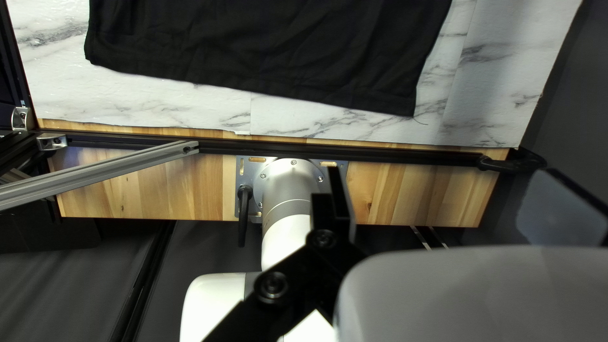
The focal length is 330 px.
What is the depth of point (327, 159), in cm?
54.7
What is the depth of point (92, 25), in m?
0.43
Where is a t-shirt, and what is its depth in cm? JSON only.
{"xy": [334, 52], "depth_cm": 47.5}
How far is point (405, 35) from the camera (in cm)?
47.1
